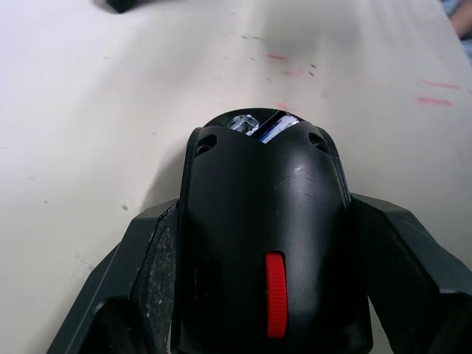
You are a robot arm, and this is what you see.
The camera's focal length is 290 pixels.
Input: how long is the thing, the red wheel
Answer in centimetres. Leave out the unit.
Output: 2.0
